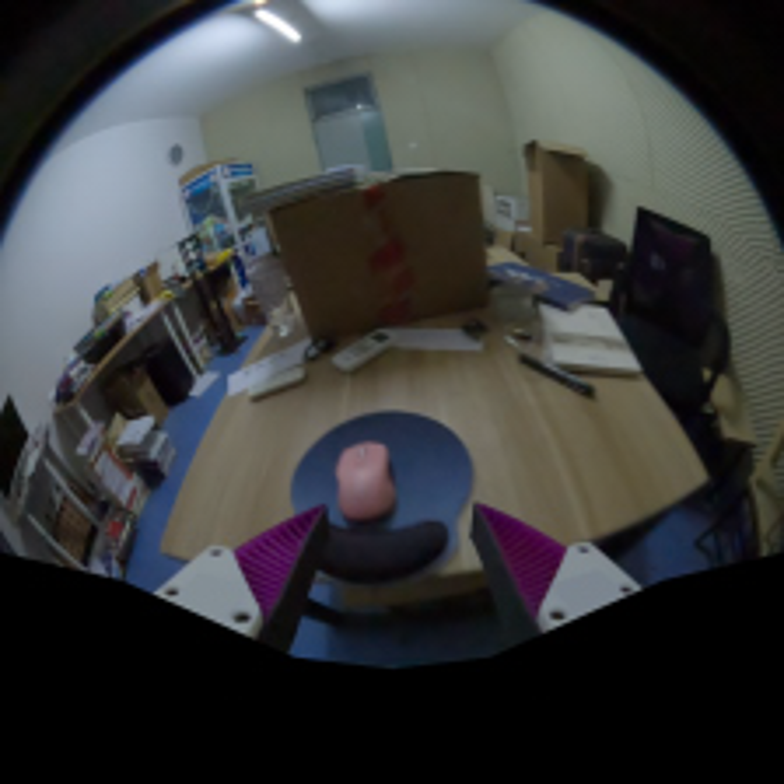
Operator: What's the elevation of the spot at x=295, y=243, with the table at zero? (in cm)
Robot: 22.9 centimetres
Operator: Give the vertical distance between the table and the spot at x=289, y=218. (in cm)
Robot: 28.1 centimetres
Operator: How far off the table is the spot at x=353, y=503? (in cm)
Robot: 3.1 centimetres
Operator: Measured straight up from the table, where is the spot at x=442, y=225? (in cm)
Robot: 20.1 centimetres
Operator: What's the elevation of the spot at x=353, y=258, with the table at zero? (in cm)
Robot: 16.7 centimetres
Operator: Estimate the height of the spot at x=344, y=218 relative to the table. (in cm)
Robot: 25.0 centimetres
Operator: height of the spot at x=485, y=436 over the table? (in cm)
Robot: 0.0 centimetres
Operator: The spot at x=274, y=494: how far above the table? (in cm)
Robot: 0.0 centimetres
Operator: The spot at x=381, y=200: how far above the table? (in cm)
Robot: 27.1 centimetres
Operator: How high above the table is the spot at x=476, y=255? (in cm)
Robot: 12.5 centimetres
